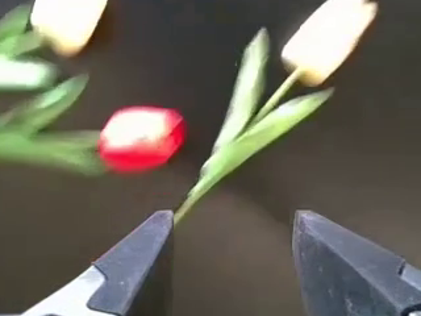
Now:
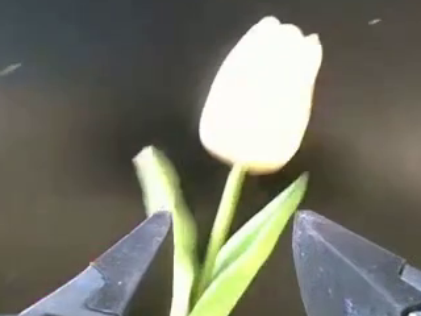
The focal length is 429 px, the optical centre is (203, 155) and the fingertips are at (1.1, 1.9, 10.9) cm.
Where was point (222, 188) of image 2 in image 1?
[281, 84]
